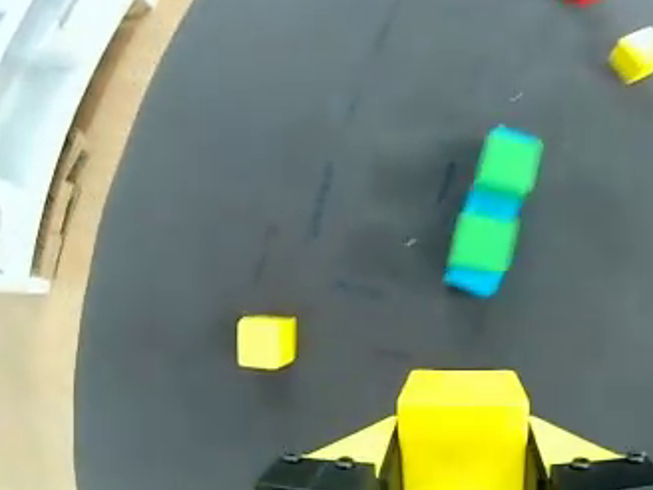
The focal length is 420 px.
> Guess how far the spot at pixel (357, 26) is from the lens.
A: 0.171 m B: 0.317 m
B
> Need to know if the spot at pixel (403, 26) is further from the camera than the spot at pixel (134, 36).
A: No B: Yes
A
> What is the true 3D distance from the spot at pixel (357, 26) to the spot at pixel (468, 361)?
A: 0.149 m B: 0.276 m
B
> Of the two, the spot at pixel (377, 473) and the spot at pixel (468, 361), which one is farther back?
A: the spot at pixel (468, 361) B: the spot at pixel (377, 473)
A
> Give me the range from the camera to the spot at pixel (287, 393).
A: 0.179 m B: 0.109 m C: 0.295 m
C
